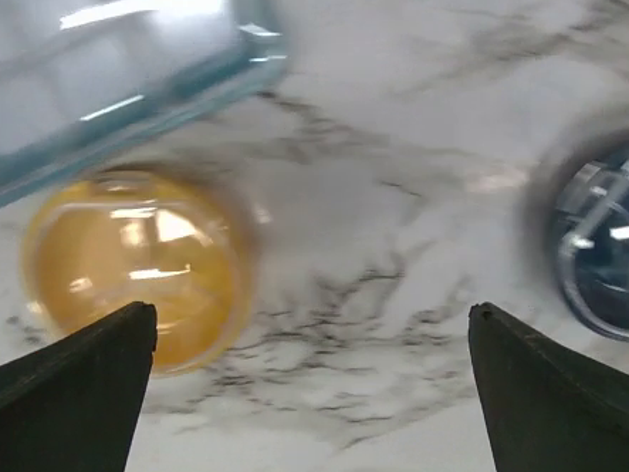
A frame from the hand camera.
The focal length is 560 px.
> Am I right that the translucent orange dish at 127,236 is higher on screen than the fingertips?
yes
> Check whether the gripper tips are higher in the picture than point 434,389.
yes
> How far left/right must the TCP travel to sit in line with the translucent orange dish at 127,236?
left 6.1 centimeters
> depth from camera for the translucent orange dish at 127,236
18.1 centimeters
